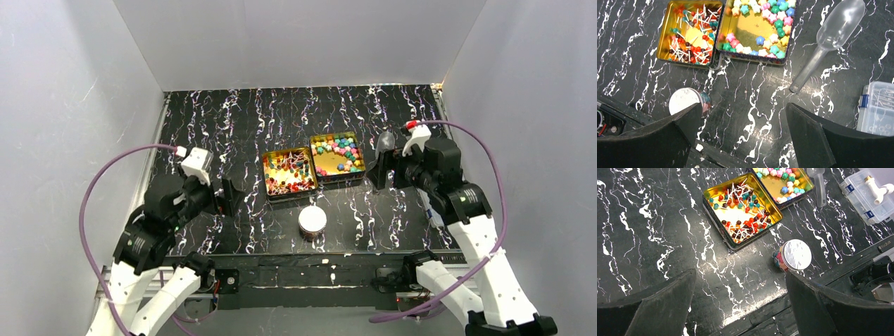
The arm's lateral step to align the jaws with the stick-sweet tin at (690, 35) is 6.3 inches left.
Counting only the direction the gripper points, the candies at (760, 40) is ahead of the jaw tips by 9.8 inches.
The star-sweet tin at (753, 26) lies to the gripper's right.
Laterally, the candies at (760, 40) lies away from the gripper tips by 1.6 inches right.
